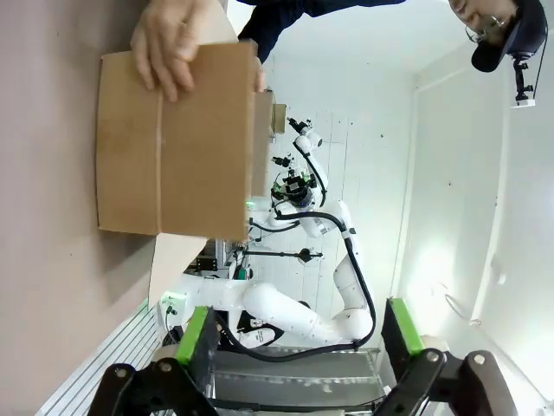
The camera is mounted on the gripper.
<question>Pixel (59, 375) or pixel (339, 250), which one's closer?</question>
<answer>Pixel (59, 375)</answer>
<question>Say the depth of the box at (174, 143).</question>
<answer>Around 37.2 cm</answer>
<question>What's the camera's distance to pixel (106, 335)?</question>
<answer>Around 42.1 cm</answer>
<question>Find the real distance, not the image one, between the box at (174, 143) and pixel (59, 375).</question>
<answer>Around 33.8 cm</answer>
